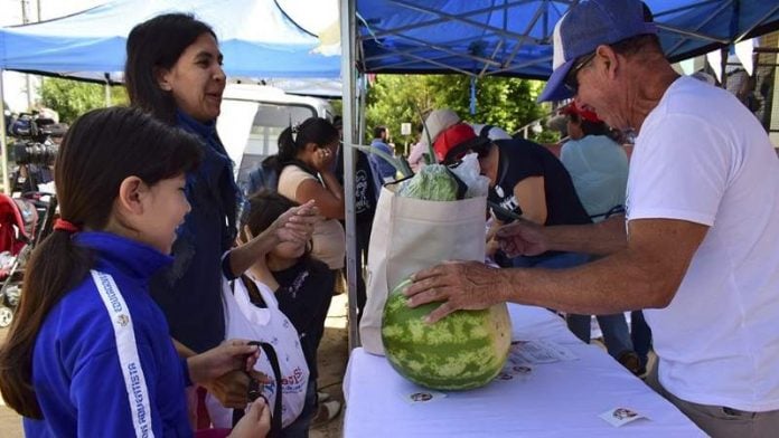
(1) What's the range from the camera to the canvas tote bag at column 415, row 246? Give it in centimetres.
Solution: Approximately 164.6 centimetres.
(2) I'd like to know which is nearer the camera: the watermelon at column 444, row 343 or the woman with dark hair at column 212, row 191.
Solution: Should be the watermelon.
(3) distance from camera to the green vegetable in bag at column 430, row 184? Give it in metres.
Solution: 1.626 metres, roughly.
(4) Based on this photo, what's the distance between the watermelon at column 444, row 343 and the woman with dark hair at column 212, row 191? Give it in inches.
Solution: 29.8 inches
